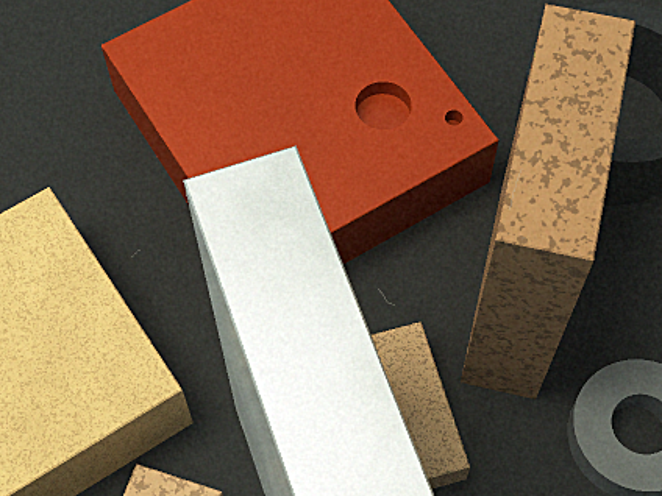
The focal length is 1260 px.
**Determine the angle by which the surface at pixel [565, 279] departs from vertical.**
0 deg

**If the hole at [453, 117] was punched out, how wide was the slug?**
10 millimetres

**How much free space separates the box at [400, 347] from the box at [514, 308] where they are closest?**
13 millimetres

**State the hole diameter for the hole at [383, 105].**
31 millimetres

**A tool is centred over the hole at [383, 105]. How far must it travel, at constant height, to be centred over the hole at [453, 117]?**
39 millimetres

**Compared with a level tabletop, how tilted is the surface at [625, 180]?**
90 deg

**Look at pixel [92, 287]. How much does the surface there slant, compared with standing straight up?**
90 deg

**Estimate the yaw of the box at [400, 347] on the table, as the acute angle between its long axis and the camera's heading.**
15 deg

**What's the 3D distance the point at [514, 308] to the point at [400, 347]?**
97 millimetres

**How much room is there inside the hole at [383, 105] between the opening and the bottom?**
12 millimetres

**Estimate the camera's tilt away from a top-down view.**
26 deg

